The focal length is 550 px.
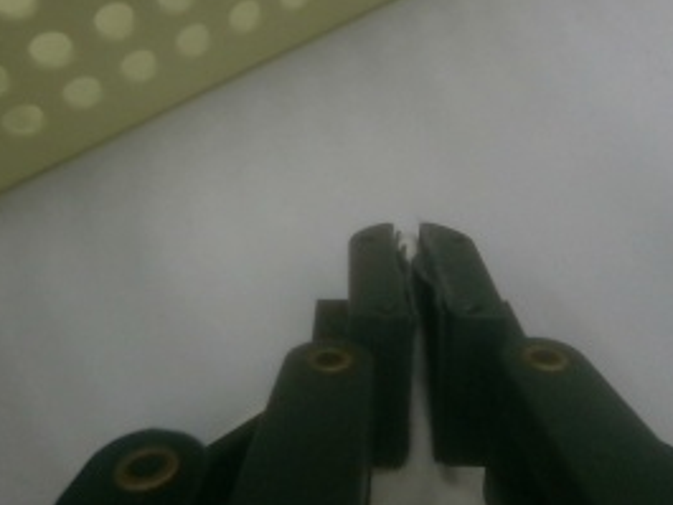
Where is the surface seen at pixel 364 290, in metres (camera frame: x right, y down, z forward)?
(0.004, 0.005, 0.078)

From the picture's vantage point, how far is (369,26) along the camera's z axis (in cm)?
16.7

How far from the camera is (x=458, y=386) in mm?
77

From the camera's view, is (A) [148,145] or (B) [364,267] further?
(A) [148,145]

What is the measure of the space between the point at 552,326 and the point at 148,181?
0.364ft

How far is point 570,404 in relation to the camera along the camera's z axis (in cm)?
6.1

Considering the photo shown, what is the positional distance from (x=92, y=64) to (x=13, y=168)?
3.8cm

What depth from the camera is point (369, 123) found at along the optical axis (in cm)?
15.5

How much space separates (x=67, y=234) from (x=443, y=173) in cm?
10.0

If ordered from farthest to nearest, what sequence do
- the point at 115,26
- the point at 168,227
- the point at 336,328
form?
the point at 168,227 → the point at 115,26 → the point at 336,328

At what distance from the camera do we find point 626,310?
13.3cm

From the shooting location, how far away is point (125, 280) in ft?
0.461

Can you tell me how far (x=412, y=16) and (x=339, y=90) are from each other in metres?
0.036

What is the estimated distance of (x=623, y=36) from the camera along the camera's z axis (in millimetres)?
163

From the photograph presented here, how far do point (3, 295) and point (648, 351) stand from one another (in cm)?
15.8

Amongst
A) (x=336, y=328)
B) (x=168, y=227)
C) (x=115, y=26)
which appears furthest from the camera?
(x=168, y=227)

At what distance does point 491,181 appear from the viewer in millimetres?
147

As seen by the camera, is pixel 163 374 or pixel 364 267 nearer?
pixel 364 267

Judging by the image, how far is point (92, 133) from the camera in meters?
0.149

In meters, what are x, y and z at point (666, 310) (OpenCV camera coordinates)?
(0.081, 0.014, 0.132)

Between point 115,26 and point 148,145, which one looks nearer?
point 115,26

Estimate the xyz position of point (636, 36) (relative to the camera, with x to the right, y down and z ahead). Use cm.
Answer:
(9.2, -6.6, 16.3)
